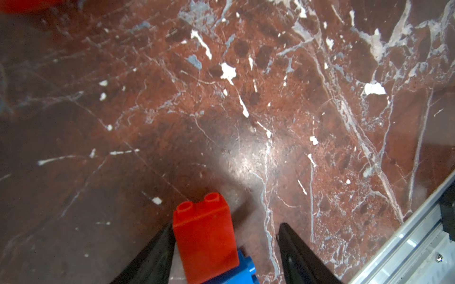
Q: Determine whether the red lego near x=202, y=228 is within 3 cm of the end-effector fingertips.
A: Yes.
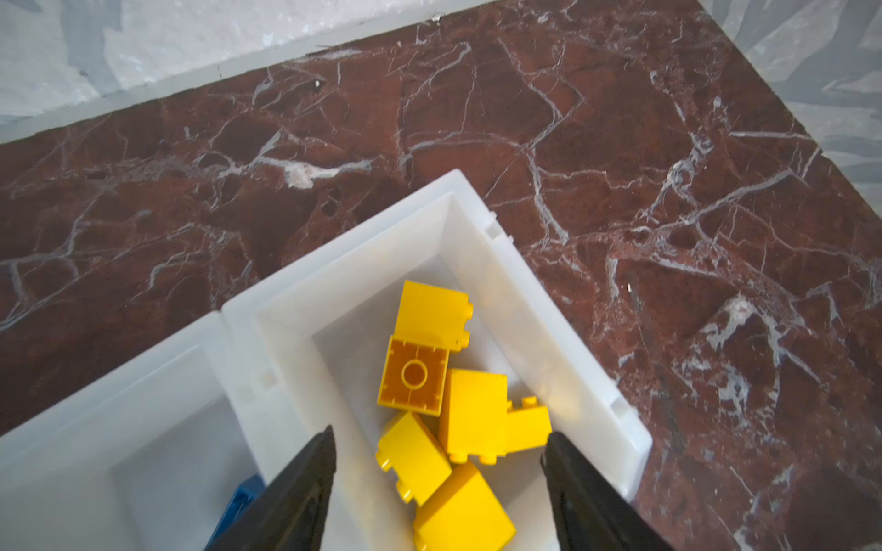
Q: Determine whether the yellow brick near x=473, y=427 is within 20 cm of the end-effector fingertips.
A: Yes.
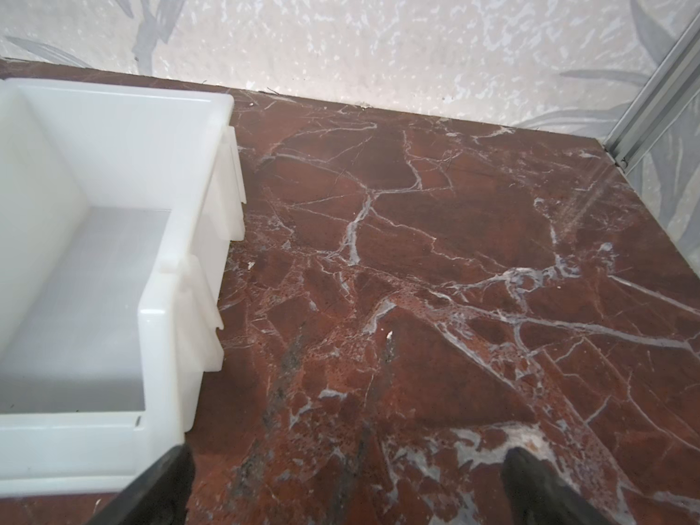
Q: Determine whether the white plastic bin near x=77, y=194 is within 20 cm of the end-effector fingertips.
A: No.
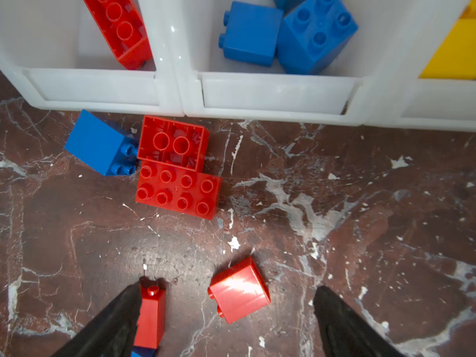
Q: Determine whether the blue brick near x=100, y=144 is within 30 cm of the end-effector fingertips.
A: Yes.
